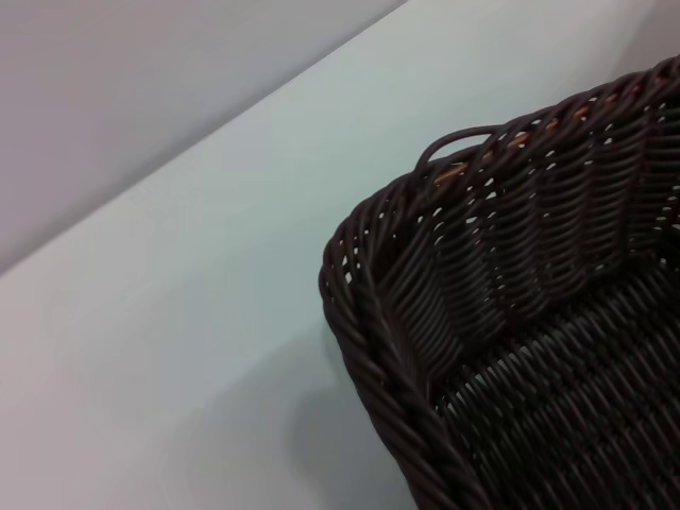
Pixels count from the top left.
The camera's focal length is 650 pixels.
Query: Measure the straight-line distance from the surface at (350,154) to the surface at (585,17).
A) 7.8 inches B) 13.1 inches
Result: A
Query: The surface at (95,180) to the surface at (469,98), how far?
A) 10.1 inches B) 16.3 inches C) 26.3 inches D) 42.6 inches
Result: A
Query: From the camera, how far is the surface at (350,154)?
A) 8.7 inches B) 4.5 inches C) 16.8 inches
Result: C
Query: Let me check the distance from the surface at (79,86) to the surface at (133,114).
A) 2.7 inches B) 1.7 inches
Result: B
Query: the surface at (79,86) or the surface at (585,17) nearer to camera
A) the surface at (585,17) B) the surface at (79,86)
Result: B
Query: is the camera less than 40 inches away from the surface at (169,240)
A) Yes B) No
Result: A
Query: Please report the distance between the lens and the surface at (95,180).
A) 8.7 inches B) 17.1 inches
Result: B
